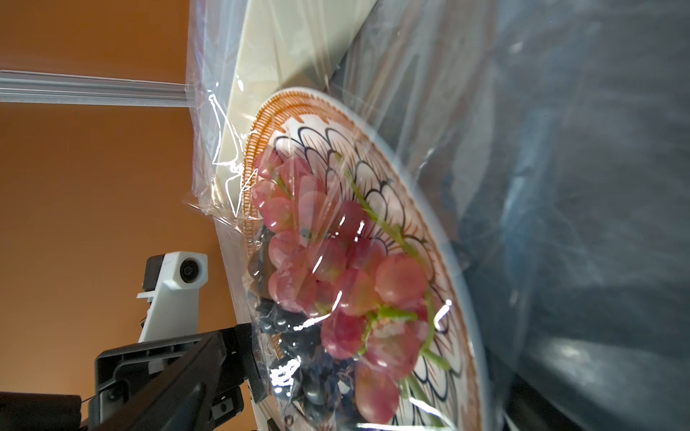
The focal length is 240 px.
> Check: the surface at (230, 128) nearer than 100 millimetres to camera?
No
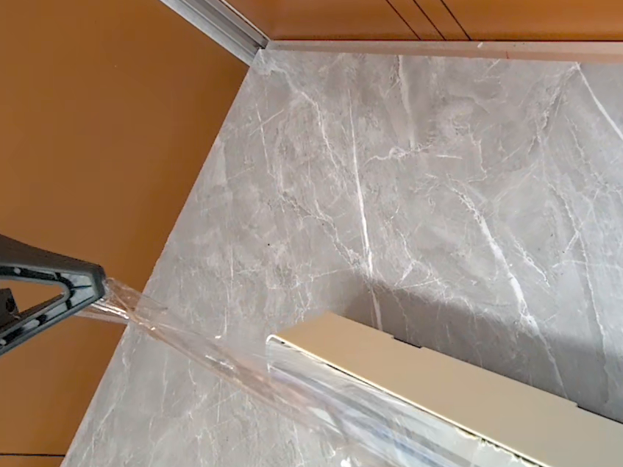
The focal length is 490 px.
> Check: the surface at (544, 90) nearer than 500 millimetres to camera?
Yes
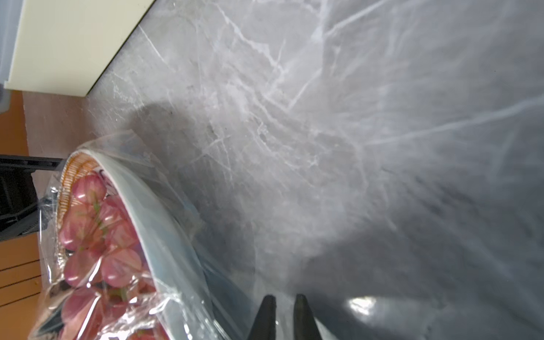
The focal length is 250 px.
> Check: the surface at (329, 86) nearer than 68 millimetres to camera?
No
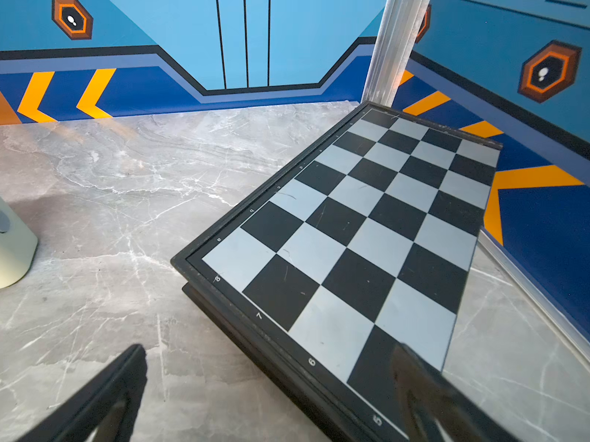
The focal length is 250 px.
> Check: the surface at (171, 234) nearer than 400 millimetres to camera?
Yes
